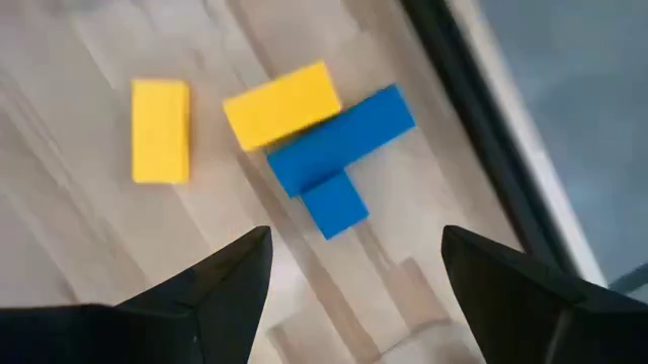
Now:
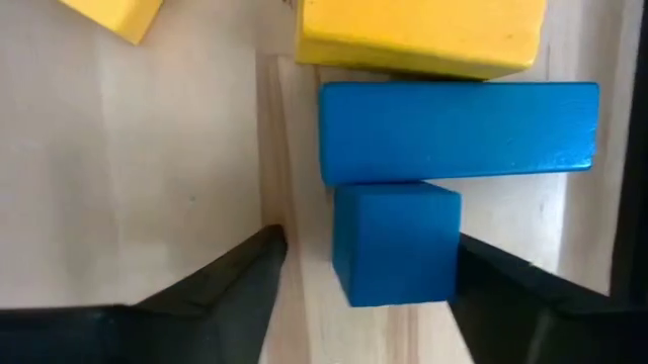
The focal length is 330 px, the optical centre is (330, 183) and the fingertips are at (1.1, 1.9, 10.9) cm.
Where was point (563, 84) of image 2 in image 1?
[375, 96]
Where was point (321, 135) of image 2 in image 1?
[277, 179]
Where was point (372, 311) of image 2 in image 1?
[347, 237]
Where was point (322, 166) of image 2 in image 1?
[285, 192]
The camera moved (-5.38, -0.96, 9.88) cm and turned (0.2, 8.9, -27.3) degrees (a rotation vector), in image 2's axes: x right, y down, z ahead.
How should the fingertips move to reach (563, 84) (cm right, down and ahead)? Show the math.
Same point in image 1: (375, 96)
Lens distortion: small
Without the rotation = (375, 96) rotated by (-0.2, -8.9, 27.3) degrees = (359, 117)
Disparity in x = 359 - 563 = -204 px
Pixels from centre = 359 - 330 = 29 px
Depth = (focal length × move right - pixels from centre × move ahead) / disparity = (330 × (-5.38) - 29 × 9.88) / (-204) = (-1775.4 - 286.52) / (-204) = -2061.92 / (-204) = 10.1 cm
Right of the camera = (x - centre x) × depth / focal length = (563 - 330) × 10.1 / 330 = 7.1 cm
Down from the camera = (y - centre y) × depth / focal length = (84 - 183) × 10.1 / 330 = -3.0 cm
From the fingertips = (right, down, depth) - fingertips = (7.1, -3.0, 10.1) - (1.1, 1.9, 10.9) = (6.0, -4.9, -0.8) cm
Between the fingers? no
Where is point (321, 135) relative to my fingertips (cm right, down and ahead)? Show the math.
Same point in image 1: (277, 179)
Lens distortion: small
Without the rotation = (277, 179) rotated by (-0.2, -8.9, 27.3) degrees = (233, 143)
Disparity in x = 233 - 321 = -88 px
Pixels from centre = 233 - 330 = -97 px
Depth = (focal length × move right - pixels from centre × move ahead) / disparity = (330 × (-5.38) - (-97) × 9.88) / (-88) = (-1775.4 - (-958.36)) / (-88) = -817.04 / (-88) = 9.3 cm
Right of the camera = (x - centre x) × depth / focal length = (321 - 330) × 9.3 / 330 = -0.3 cm
Down from the camera = (y - centre y) × depth / focal length = (135 - 183) × 9.3 / 330 = -1.4 cm
From the fingertips = (right, down, depth) - fingertips = (-0.3, -1.4, 9.3) - (1.1, 1.9, 10.9) = (-1.4, -3.3, -1.6) cm
Between the fingers? no
